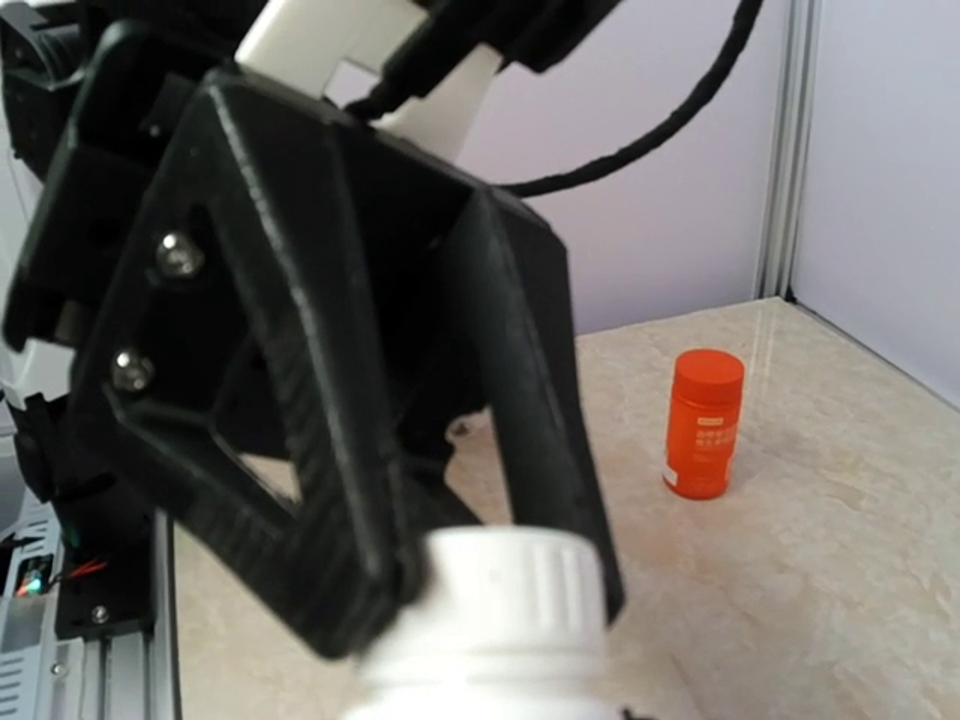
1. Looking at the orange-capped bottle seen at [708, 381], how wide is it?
5.2 centimetres.
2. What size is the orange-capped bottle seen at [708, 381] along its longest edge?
11.6 centimetres.
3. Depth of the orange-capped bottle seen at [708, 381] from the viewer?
53.0 centimetres.
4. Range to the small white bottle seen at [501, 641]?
7.1 centimetres.
